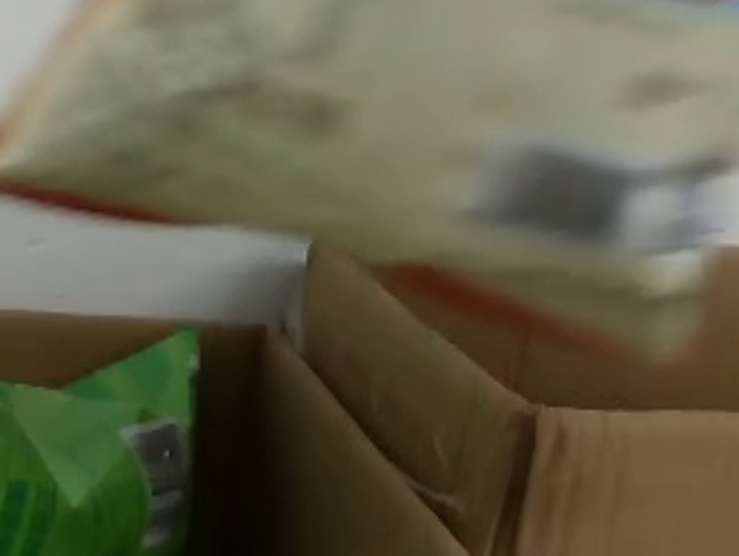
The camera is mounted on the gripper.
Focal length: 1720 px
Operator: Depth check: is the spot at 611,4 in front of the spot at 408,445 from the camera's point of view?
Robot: yes
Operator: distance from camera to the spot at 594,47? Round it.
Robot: 0.31 m
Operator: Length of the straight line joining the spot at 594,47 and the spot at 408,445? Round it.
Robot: 0.23 m
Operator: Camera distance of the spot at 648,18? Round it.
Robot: 0.30 m
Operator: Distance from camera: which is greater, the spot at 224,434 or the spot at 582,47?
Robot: the spot at 224,434
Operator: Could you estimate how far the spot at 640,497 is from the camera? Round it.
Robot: 0.46 m
